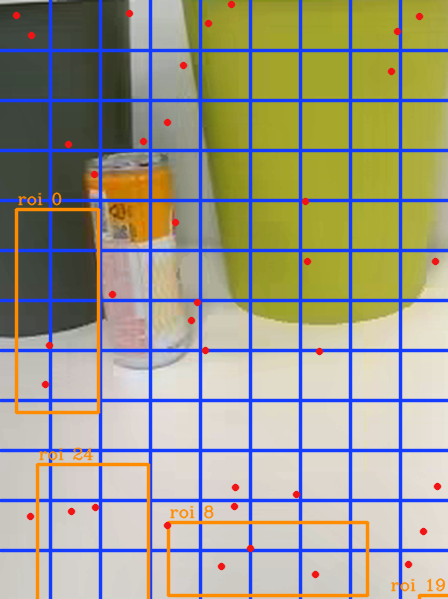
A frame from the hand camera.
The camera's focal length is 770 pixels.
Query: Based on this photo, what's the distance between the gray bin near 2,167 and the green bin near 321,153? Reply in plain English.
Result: Close to 21.2 cm.
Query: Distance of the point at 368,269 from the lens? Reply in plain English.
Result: Its depth is about 55.4 cm.
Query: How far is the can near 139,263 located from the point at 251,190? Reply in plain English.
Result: It comes to 10.7 cm.
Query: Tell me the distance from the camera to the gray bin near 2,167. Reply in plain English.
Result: Estimated at 52.5 cm.
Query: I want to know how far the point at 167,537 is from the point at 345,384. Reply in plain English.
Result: Just about 17.2 cm.
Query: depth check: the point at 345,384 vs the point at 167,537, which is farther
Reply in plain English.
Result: The farther one is the point at 345,384.
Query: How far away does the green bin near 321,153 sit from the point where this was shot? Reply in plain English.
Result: About 51.3 cm.
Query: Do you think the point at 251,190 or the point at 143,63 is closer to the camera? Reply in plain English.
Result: the point at 251,190
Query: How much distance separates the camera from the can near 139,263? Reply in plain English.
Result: It's about 48.6 cm away.
